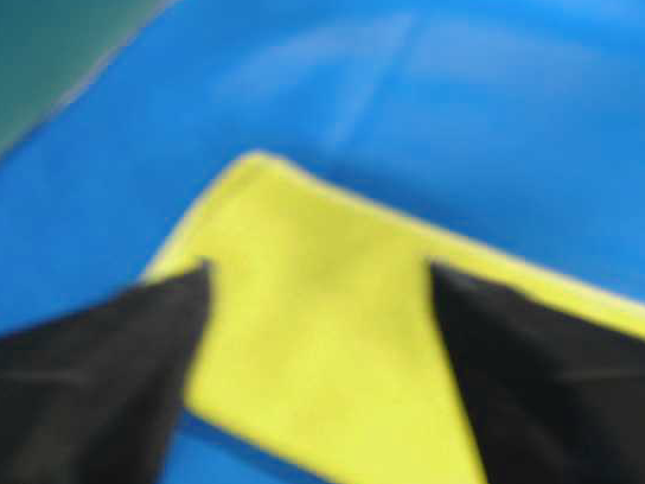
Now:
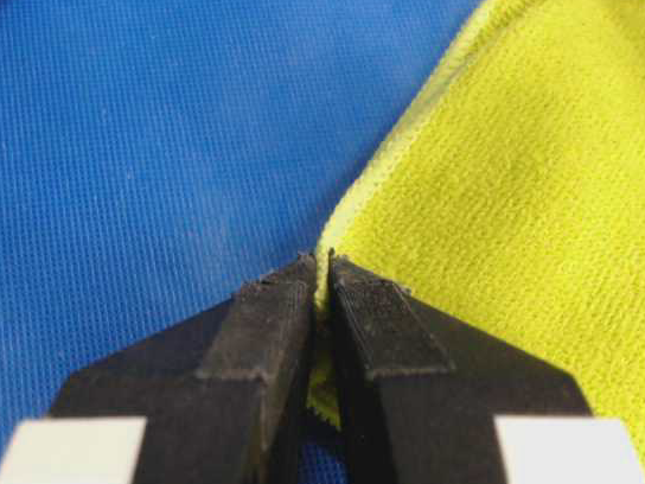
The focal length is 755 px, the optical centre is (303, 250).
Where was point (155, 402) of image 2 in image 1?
on the gripper
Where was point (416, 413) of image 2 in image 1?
on the gripper
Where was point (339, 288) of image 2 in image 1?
on the gripper
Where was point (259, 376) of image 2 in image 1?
on the gripper
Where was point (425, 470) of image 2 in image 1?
on the gripper
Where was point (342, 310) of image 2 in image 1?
on the gripper
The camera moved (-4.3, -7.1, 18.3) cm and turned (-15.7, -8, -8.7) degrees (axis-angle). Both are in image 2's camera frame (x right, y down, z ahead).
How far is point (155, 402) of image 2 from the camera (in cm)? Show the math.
In image 1: it moves with the camera, so can't triangulate
Estimated depth ≈ 8.4 cm
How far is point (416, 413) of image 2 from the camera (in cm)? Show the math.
In image 1: it moves with the camera, so can't triangulate
Estimated depth ≈ 7.8 cm
